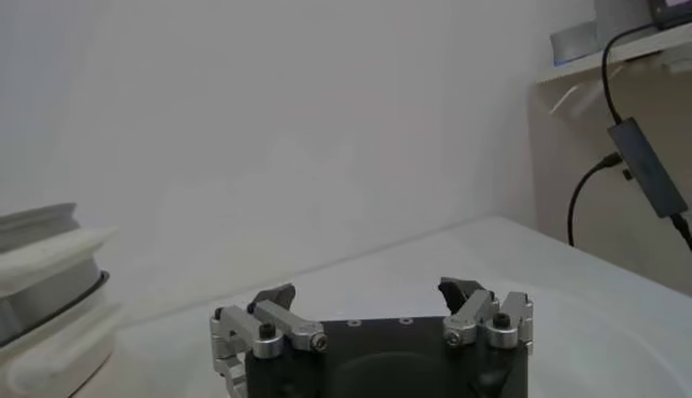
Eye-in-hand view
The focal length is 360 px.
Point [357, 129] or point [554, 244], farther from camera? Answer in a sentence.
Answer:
I think point [357, 129].
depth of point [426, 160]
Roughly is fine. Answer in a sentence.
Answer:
It's about 0.61 m away.
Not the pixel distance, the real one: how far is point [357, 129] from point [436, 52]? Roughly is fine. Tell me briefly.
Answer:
About 0.18 m apart.
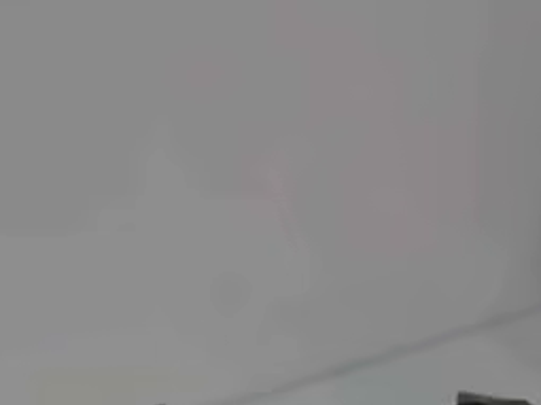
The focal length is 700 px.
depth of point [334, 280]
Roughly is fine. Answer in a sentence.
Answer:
It's about 0.62 m away.
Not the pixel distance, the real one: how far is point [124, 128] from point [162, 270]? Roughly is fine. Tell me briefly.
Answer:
About 0.13 m apart.
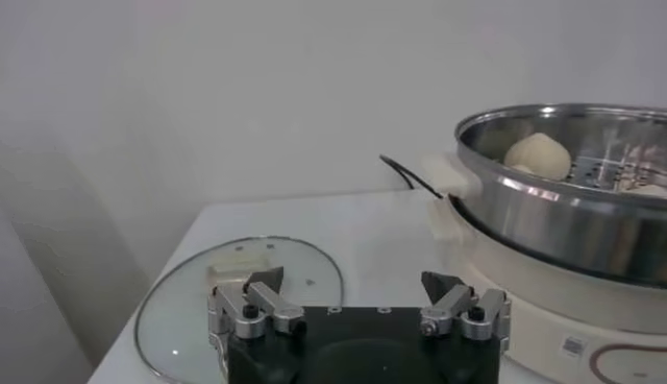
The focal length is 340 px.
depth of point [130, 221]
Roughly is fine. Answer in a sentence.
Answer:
It's about 0.78 m away.
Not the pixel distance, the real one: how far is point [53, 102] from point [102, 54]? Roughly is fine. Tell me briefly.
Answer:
About 0.15 m apart.
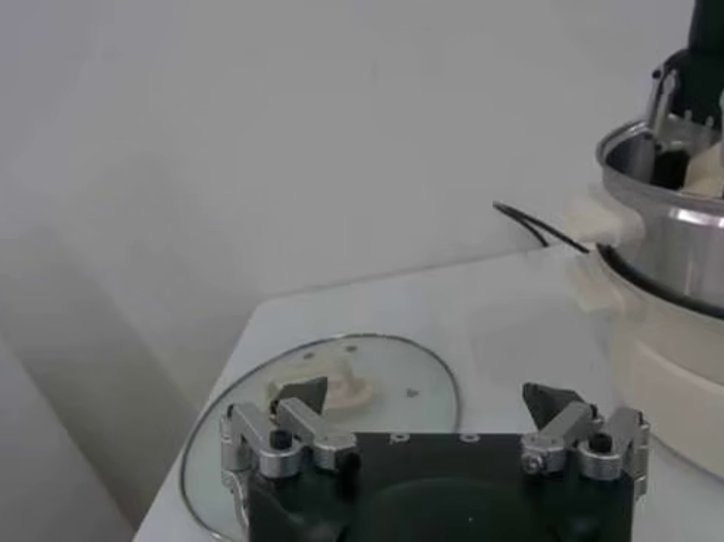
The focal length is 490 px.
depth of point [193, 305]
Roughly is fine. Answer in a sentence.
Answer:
It's about 0.81 m away.
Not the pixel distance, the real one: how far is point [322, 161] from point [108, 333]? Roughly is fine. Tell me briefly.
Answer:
About 0.48 m apart.
